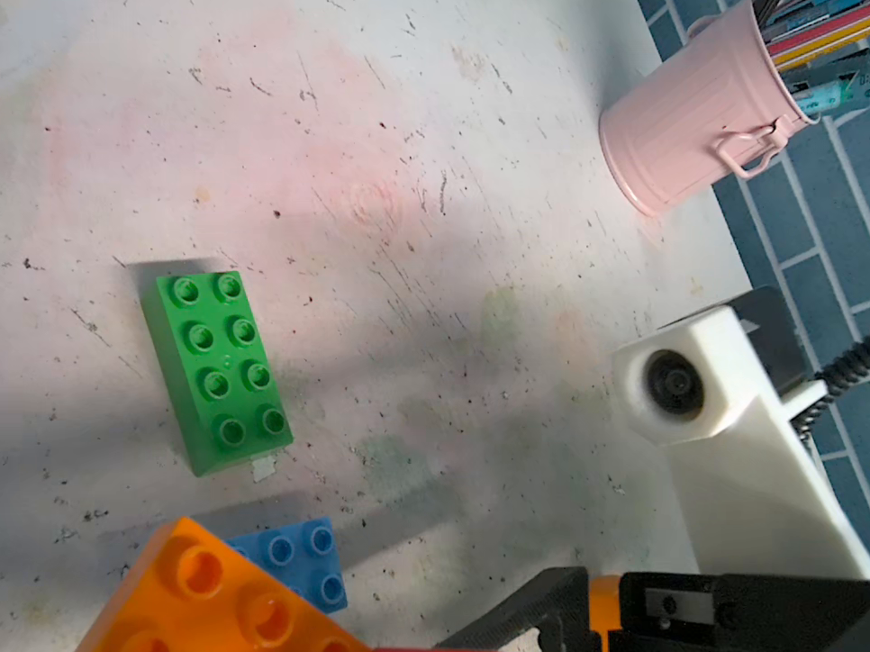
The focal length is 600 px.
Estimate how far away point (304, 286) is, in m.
0.263
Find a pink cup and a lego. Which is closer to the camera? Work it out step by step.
Pink cup: pixel (711, 113), depth: about 40.7 cm
Lego: pixel (201, 319), depth: about 21.0 cm
Compare the depths: 21.0 < 40.7
Closer to the camera: lego
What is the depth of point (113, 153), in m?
0.227
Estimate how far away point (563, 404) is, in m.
0.351
